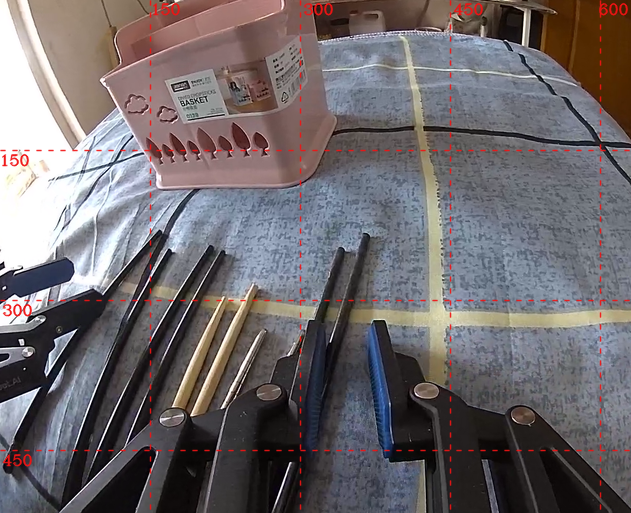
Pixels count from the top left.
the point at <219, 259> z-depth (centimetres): 17.3
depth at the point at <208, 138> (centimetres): 19.2
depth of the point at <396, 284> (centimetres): 13.9
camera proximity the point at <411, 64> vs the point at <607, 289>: point at <607, 289>
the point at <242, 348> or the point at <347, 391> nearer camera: point at <347, 391>
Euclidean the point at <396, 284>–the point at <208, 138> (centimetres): 15.1
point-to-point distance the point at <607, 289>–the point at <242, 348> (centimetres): 18.1
